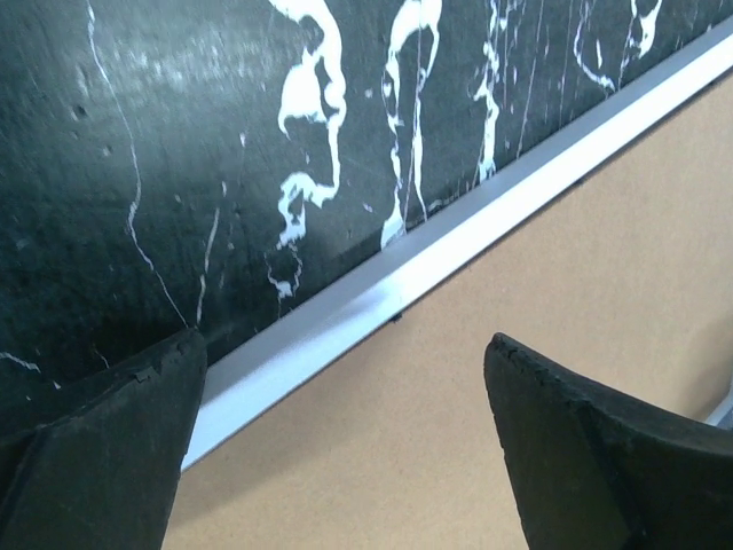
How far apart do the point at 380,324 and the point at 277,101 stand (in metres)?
0.081

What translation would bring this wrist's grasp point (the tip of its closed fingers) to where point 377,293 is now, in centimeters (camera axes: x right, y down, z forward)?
(1.1, -1.3, 2.0)

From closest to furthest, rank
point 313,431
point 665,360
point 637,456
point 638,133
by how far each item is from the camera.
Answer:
point 637,456
point 313,431
point 638,133
point 665,360

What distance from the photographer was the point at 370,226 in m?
0.172

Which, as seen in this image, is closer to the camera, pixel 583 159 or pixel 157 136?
pixel 157 136

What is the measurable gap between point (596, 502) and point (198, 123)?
12.3cm

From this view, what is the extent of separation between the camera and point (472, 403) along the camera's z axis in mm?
225

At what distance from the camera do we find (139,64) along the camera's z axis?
11.7 cm

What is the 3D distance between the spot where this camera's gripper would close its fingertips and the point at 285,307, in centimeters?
2.6

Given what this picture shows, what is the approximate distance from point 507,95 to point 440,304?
83mm

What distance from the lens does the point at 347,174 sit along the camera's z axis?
0.527 ft

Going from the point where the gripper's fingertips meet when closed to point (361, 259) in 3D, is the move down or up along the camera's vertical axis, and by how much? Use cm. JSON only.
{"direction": "up", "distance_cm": 2.5}

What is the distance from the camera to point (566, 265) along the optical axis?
0.773 feet

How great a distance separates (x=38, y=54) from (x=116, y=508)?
97mm

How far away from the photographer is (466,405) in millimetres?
221

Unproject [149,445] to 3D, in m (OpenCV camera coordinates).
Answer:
(-0.047, 0.037, 0.105)

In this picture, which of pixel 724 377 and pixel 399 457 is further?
pixel 724 377

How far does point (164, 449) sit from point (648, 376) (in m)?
0.329

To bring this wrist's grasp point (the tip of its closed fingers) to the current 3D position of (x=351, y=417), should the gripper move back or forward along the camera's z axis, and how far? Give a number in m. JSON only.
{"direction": "forward", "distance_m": 0.032}

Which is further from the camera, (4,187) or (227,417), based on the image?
(227,417)

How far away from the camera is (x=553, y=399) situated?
0.322ft

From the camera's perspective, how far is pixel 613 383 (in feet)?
1.008

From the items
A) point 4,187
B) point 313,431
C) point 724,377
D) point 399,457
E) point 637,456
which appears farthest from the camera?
point 724,377

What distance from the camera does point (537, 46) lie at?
7.47 inches

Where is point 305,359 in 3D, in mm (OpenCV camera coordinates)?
(-20, 27, 159)

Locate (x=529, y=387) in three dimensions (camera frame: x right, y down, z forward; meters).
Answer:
(0.036, 0.025, 0.111)
